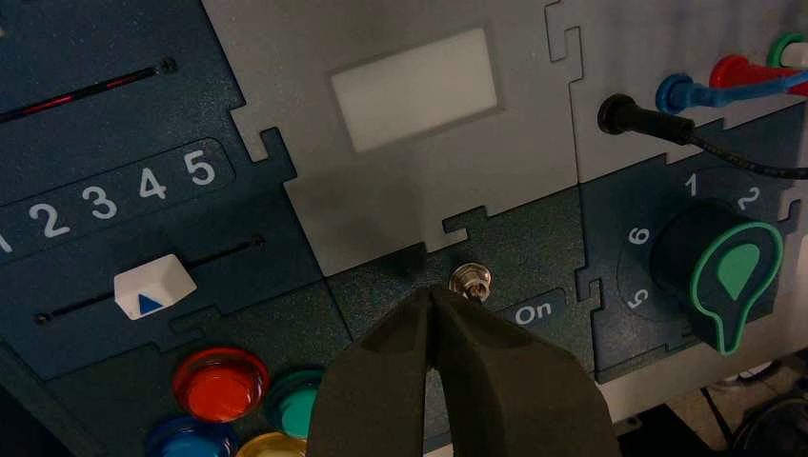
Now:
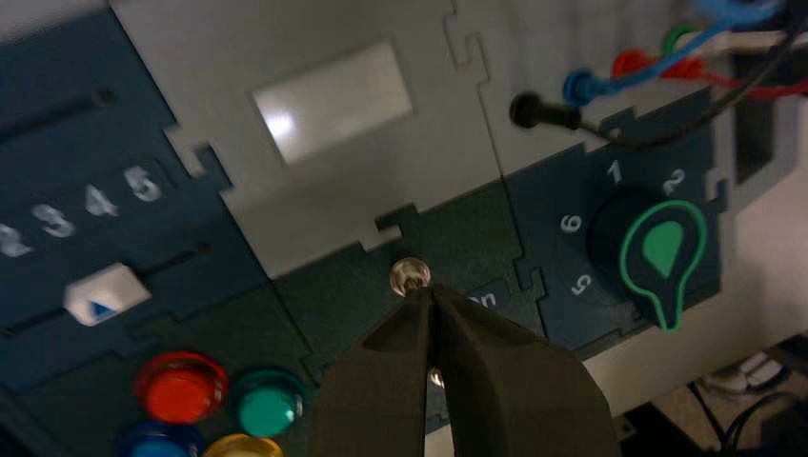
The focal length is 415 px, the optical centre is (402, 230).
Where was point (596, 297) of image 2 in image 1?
[650, 312]
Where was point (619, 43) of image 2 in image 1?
[723, 47]
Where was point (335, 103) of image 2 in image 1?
[418, 92]
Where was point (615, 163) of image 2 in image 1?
[693, 176]
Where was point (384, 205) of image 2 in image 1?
[454, 206]
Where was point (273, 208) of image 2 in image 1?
[338, 203]
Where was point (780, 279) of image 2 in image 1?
out of view
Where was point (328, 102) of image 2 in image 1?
[410, 90]
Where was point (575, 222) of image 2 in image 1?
[643, 235]
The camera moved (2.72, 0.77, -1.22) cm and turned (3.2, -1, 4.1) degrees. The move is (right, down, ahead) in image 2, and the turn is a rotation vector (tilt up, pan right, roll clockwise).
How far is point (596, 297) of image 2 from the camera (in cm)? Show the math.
Match in image 1: (650, 312)
Lens distortion: small
With the camera's turn undone = (650, 312) rotated by (-3.2, 1, -4.1) degrees = (669, 319)
Parallax in x = 669 - 596 = 73 px
Pixels from centre = 669 - 402 = 267 px
Depth = (focal length * move right - pixels from centre * move ahead) / parallax = (415 * 2.72 - 267 * (-1.22)) / 73 = (1128.8 - (-325.74)) / 73 = 1454.54 / 73 = 19.9 cm
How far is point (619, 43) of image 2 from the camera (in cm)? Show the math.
Match in image 1: (723, 47)
Lens distortion: small
With the camera's turn undone = (723, 47) rotated by (-3.2, 1, -4.1) degrees = (714, 50)
Parallax in x = 714 - 619 = 95 px
Pixels from centre = 714 - 402 = 312 px
Depth = (focal length * move right - pixels from centre * move ahead) / parallax = (415 * 2.72 - 312 * (-1.22)) / 95 = (1128.8 - (-380.64)) / 95 = 1509.44 / 95 = 15.9 cm
